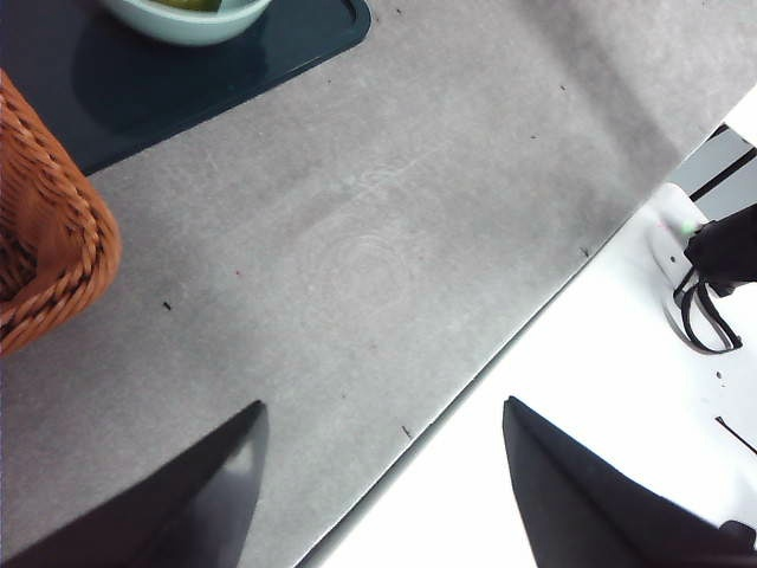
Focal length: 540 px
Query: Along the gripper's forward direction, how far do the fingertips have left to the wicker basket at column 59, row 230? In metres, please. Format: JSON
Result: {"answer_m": 0.134}
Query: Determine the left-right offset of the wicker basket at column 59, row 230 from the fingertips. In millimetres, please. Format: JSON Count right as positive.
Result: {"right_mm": -150}
